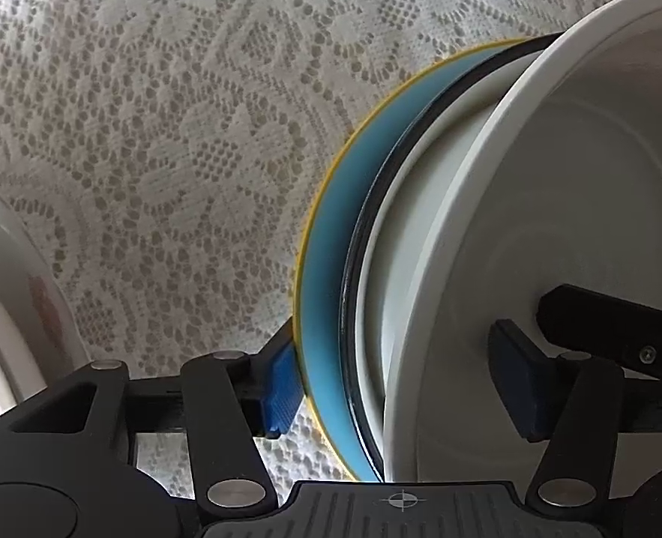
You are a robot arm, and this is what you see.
Q: Depth of the point at x=622, y=207 from the viewer in millimetres?
A: 138mm
Q: How far from the point at x=91, y=32 is the point at x=307, y=315 in millimetres?
A: 161mm
Q: For this image, is the camera closer to the point at x=219, y=465 or not, when compared with the point at x=336, y=145? Return a boolean.
A: true
Q: So how far away from us is the point at x=91, y=32 in this picture in millimetres?
A: 200mm
Q: Which is at a greater distance from the camera, the point at x=113, y=123 or the point at x=307, y=315?
A: the point at x=113, y=123
